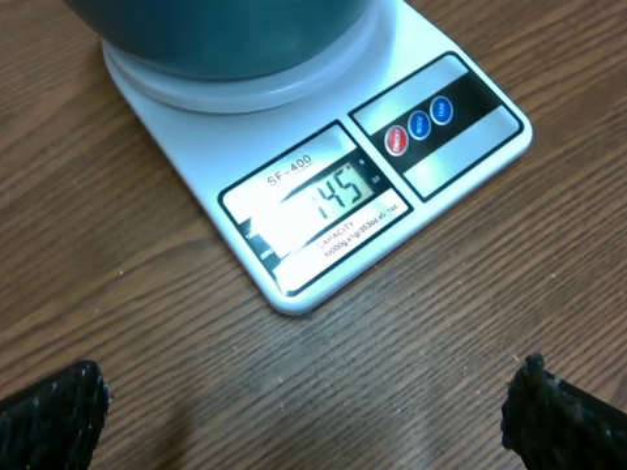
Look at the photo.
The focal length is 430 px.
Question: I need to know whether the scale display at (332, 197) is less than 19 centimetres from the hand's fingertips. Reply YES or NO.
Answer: YES.

